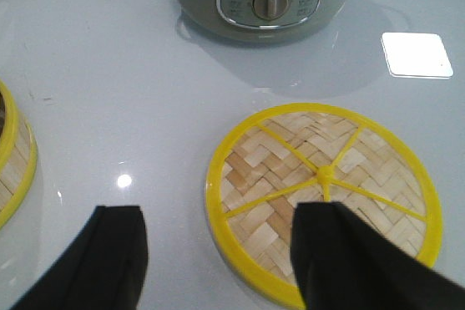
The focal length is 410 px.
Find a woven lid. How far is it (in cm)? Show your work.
Location: (295, 153)
Edge pixels: (214, 235), (420, 162)
Span in pixels = √((420 - 214)² + (235 - 162)²) = 219 px
Actual span ≈ 22.0 cm
Depth = focal length × actual span / span in pixels = 410 × 22.0 / 219 = 41.2 cm
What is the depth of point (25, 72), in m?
0.530
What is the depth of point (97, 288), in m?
0.076
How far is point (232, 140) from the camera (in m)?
0.436
